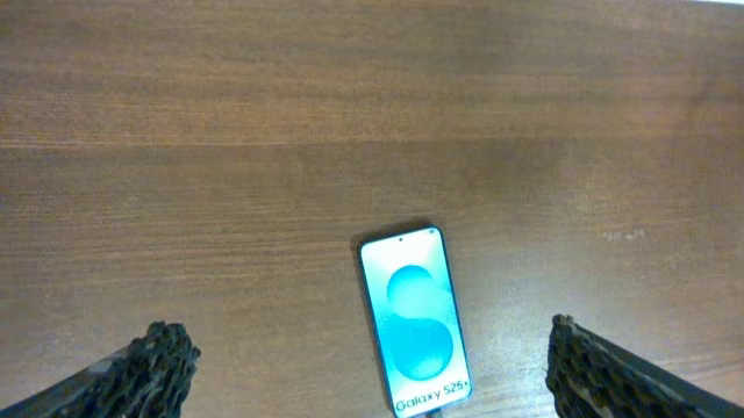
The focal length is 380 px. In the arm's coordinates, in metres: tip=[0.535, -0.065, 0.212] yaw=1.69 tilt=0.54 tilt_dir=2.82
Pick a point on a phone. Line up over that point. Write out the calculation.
Phone: at (403, 259)
Going straight down, the gripper lands at: (305, 257)
Gap right in the image ≈ 0.081 m
Gap up in the image ≈ -0.003 m
Image right, in the arm's axes = (cos(yaw), sin(yaw)) = (cos(1.69), sin(1.69)) = (-0.119, 0.993)
Image up, in the arm's axes = (-sin(yaw), cos(yaw)) = (-0.993, -0.119)
Move = gap right × image right + gap up × image up = 0.081 × (-0.119, 0.993) + (-0.003) × (-0.993, -0.119) = (-0.007, 0.081) m
New position = tip + move = (0.535, -0.065) + (-0.007, 0.081) = (0.528, 0.016) m
Length of the move = √((-0.007)² + 0.081²) = 0.081 m
Lined up to begin with (within 0.02 m)? 0.081 ≥ 0.02, so no
